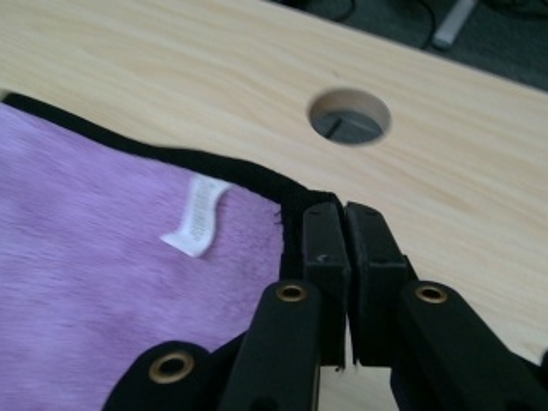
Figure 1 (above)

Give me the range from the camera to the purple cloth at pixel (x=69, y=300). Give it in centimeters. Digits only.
15.8

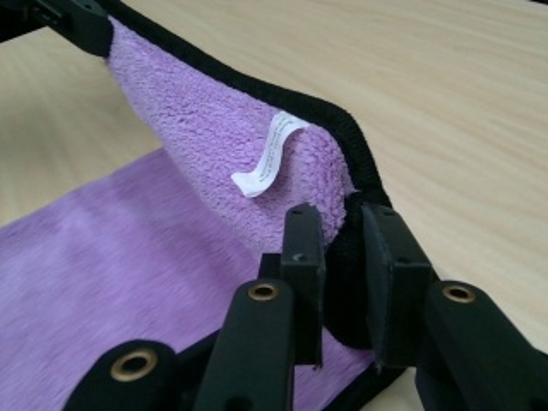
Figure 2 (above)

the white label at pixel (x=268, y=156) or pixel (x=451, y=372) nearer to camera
pixel (x=451, y=372)

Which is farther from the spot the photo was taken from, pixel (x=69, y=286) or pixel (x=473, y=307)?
pixel (x=69, y=286)

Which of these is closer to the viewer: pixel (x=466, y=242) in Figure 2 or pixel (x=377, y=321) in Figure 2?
pixel (x=377, y=321) in Figure 2

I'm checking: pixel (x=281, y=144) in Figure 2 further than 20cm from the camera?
no

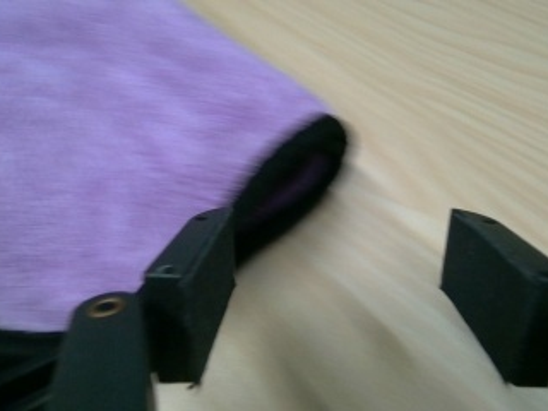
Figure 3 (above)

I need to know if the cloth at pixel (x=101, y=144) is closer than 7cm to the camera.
no

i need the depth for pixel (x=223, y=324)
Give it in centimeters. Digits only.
12.8

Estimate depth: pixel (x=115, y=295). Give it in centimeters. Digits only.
7.0

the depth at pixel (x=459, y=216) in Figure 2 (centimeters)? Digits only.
19.1

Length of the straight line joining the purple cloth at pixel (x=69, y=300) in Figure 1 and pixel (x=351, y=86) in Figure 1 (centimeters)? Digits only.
19.2

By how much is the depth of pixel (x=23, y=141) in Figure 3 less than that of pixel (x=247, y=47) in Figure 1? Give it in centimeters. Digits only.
8.6

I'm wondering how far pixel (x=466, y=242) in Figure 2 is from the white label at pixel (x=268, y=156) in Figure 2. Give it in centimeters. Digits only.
12.2

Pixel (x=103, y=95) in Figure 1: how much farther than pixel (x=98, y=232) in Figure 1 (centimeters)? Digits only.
6.1

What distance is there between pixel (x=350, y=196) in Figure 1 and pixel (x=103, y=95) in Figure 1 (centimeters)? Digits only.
16.1

